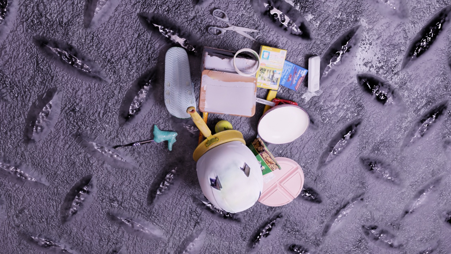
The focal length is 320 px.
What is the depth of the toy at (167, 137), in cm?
119.5
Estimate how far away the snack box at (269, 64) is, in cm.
110.7
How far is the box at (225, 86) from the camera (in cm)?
103.6
